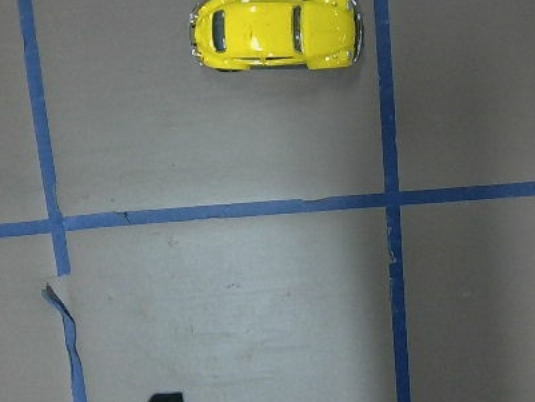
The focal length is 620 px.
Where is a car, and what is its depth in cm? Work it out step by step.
Pixel: (275, 34)
Edge pixels: (191, 36), (362, 30)
Apparent span = √((362 − 191)² + (36 − 30)²) = 171 px
Physical span ≈ 11.3 cm
Distance = focal length × physical span ÷ apparent span = 620 × 11.3 ÷ 171 = 41.0 cm
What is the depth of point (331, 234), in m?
0.446
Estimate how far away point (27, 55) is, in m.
0.430
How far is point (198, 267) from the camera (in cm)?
45.1
